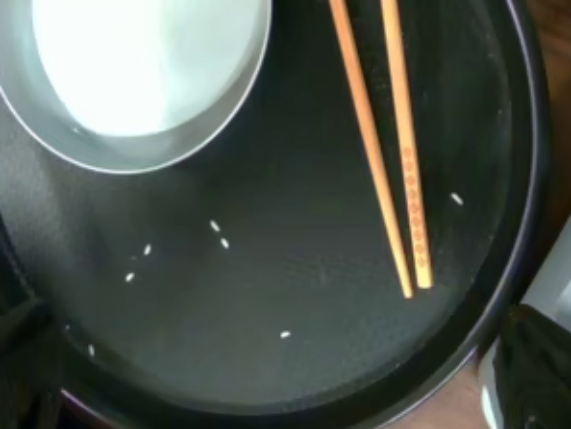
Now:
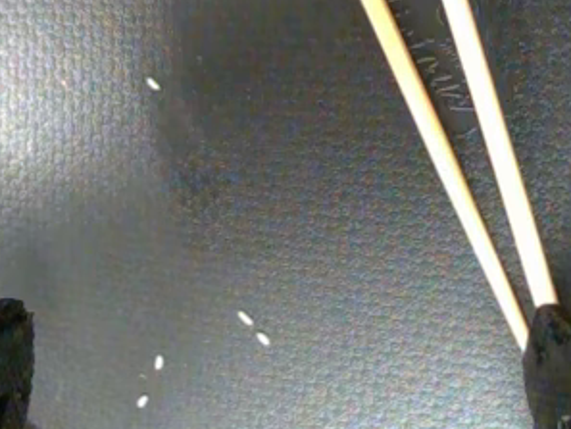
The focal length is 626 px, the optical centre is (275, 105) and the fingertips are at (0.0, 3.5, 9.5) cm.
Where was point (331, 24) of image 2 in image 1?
[314, 30]
